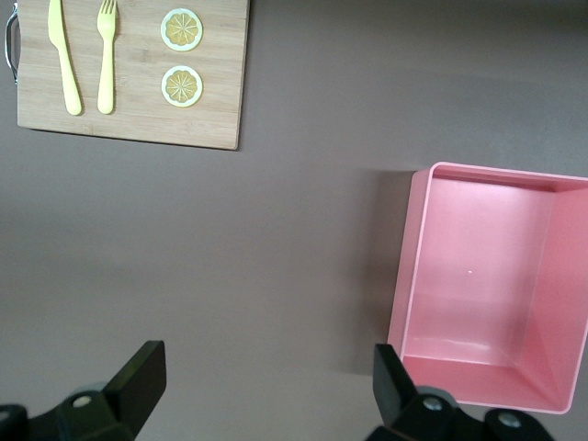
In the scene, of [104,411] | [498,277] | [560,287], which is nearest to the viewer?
[104,411]

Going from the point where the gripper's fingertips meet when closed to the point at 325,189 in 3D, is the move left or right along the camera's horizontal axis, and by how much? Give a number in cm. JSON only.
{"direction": "right", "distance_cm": 5.6}

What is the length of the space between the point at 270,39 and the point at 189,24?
117 mm

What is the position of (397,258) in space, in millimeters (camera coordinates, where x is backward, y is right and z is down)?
(-560, 159, 58)

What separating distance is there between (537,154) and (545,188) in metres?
0.053

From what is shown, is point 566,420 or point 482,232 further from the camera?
point 566,420

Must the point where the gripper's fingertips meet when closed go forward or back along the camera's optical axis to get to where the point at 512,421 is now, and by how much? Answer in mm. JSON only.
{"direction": "back", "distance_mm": 70}

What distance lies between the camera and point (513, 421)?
0.307 feet

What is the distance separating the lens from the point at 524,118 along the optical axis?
20.84 inches

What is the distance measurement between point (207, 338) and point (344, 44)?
0.506 meters

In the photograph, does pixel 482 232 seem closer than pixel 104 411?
No

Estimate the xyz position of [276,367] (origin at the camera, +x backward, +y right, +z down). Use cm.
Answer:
(-58.7, -3.3, 24.0)

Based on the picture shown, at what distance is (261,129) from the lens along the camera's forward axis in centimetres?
53.7

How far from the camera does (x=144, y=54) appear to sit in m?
0.512

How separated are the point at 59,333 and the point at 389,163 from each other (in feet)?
1.981

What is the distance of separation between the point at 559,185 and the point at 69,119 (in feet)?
2.363

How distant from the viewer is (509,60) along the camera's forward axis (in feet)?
1.703

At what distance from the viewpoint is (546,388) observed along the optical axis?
51.5 centimetres

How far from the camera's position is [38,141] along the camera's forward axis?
545 millimetres

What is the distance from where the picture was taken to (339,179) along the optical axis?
545 mm

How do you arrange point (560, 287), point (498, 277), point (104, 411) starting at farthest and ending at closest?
point (498, 277), point (560, 287), point (104, 411)

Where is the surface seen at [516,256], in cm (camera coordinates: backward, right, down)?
(-55.3, 34.6, 5.5)

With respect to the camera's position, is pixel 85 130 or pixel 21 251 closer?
pixel 85 130

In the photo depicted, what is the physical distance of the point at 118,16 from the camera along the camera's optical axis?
1.654ft

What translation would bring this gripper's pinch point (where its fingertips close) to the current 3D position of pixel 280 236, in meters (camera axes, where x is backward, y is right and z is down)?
(-0.395, -0.014, -0.037)

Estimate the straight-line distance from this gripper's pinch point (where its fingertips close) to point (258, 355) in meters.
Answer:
0.453

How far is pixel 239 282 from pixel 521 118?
1.638ft
